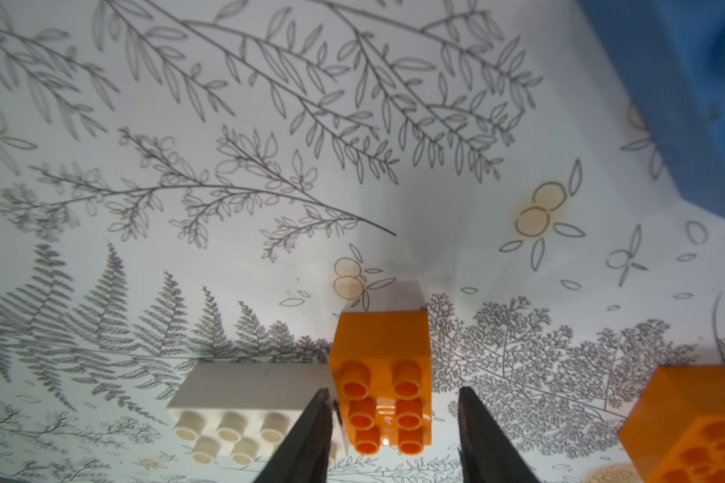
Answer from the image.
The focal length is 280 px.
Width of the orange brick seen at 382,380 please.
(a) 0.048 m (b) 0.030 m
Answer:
(b) 0.030 m
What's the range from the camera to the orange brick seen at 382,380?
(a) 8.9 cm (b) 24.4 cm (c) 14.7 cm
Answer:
(a) 8.9 cm
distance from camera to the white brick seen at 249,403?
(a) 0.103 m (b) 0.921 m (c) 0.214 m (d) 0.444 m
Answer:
(a) 0.103 m
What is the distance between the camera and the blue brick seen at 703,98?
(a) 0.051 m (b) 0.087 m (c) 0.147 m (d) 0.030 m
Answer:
(a) 0.051 m
